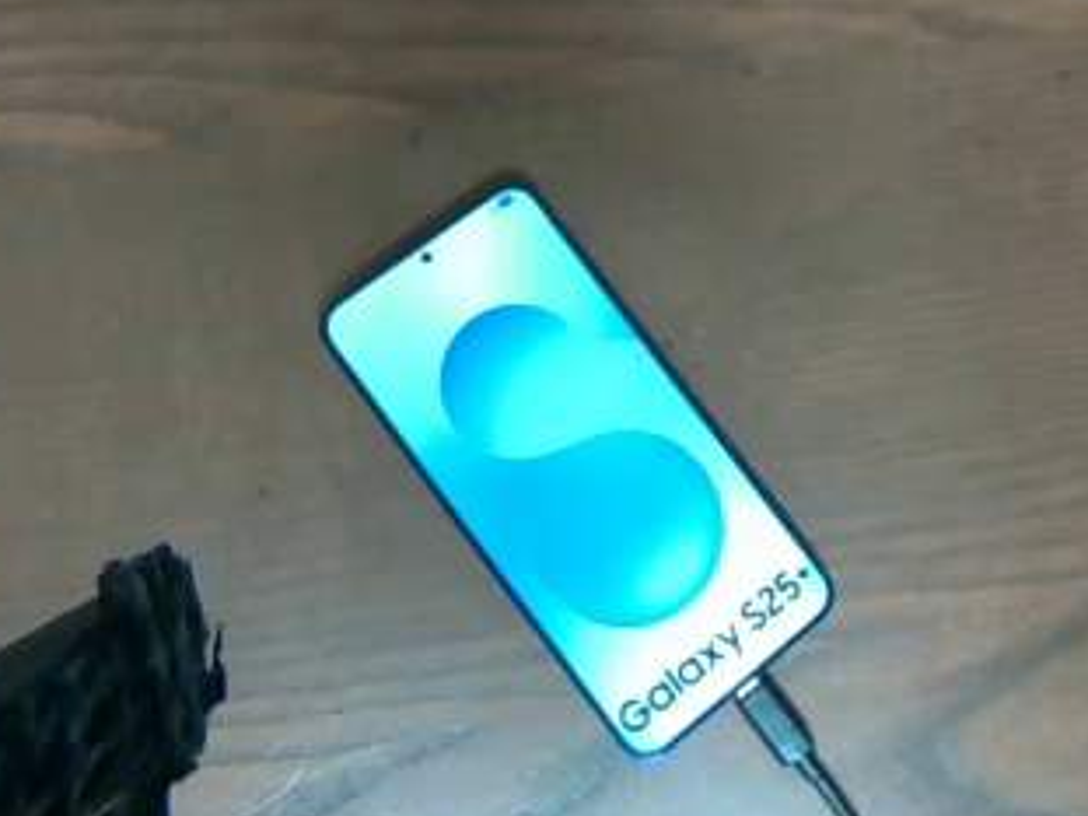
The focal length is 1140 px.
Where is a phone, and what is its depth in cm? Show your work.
Location: (634, 537)
Edges: (409, 242), (744, 682)
Apparent span = sqrt((744 - 409)^2 + (682 - 242)^2) = 553 px
Actual span ≈ 15.7 cm
Depth = focal length * actual span / apparent span = 1140 * 15.7 / 553 = 32.4 cm
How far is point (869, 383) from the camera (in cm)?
35.2
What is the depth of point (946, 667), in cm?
33.6
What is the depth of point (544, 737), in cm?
31.6
